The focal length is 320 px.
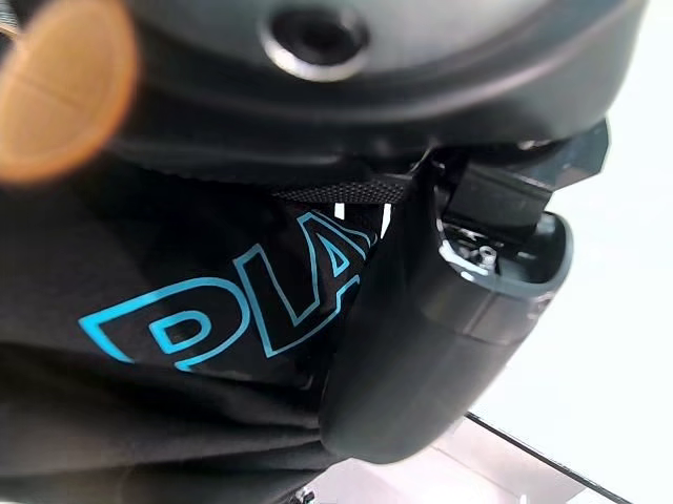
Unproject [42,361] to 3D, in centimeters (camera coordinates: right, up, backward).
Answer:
(-6.4, -2.0, -6.6)

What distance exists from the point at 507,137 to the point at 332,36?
35mm

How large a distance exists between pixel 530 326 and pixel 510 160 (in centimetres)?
3.5

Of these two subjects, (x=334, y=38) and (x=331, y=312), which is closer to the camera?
(x=334, y=38)

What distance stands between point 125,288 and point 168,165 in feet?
0.095

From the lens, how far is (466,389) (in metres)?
0.080

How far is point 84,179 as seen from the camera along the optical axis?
0.062m

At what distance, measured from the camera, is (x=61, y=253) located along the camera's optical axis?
6.4cm

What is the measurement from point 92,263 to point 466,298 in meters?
0.078

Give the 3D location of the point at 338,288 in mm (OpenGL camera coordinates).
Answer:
(-4, -7, -94)

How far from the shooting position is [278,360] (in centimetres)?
8.6

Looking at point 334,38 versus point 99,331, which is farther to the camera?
point 99,331

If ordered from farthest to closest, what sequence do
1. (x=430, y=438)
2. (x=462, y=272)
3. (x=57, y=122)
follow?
(x=430, y=438) > (x=462, y=272) > (x=57, y=122)

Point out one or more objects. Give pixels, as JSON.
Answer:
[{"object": "black cloth", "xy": [188, 336]}]

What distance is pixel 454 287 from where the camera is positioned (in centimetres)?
6.5

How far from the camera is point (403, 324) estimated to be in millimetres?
75

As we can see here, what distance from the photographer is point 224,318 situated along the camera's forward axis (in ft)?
0.245

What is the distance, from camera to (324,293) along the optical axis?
0.298ft
